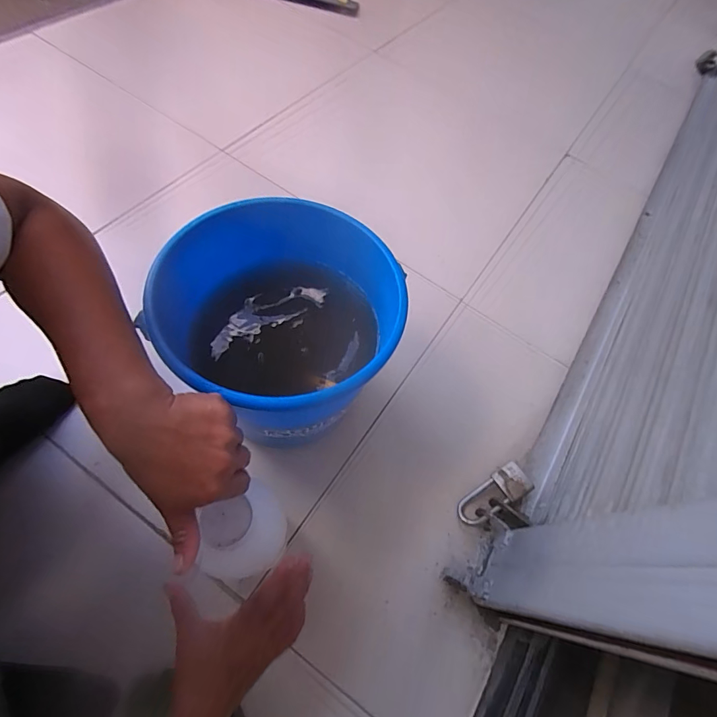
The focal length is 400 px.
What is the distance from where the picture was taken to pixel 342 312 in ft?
1.799

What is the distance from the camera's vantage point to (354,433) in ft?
2.060

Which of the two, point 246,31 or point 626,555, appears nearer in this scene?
point 626,555

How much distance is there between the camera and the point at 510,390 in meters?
0.698

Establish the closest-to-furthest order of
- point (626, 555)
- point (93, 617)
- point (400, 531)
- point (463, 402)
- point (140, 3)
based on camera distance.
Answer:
point (626, 555) → point (93, 617) → point (400, 531) → point (463, 402) → point (140, 3)

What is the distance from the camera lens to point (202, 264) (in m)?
0.528

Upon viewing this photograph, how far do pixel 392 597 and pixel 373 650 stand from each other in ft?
0.205

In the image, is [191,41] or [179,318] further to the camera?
[191,41]

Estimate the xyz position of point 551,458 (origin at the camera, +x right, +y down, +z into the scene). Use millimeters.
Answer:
(294, 152, 609)

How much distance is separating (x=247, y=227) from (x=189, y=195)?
0.444 m

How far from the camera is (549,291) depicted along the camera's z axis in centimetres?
111.7

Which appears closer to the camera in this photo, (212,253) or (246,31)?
(212,253)

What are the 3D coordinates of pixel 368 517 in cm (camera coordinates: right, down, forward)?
(1.5, 22.9, 57.6)

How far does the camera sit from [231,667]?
1.116ft

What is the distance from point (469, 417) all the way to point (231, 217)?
1.551ft

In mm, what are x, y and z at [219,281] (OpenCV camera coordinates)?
(-187, -104, 542)

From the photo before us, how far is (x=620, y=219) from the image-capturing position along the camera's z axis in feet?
3.526

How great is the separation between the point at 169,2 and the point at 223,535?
5.126ft

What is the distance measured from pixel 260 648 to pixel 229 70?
1.520 meters

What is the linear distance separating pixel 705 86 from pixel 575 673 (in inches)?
71.70

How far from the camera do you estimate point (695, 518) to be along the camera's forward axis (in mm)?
291

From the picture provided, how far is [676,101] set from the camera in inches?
49.89

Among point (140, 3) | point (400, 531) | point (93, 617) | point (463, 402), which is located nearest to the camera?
point (93, 617)
